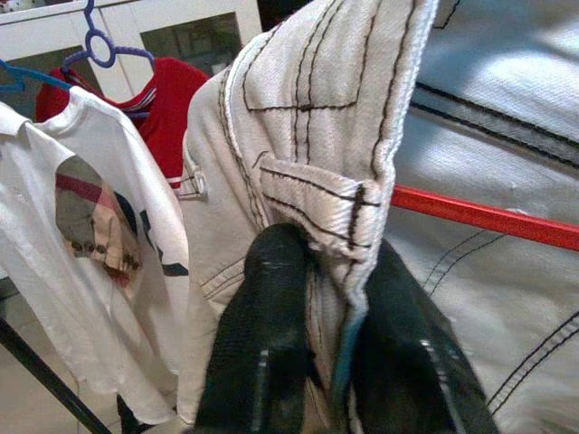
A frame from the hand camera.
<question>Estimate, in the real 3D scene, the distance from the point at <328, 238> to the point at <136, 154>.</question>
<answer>389 millimeters</answer>
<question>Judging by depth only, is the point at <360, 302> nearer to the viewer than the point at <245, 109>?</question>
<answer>yes</answer>
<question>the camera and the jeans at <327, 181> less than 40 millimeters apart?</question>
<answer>no</answer>
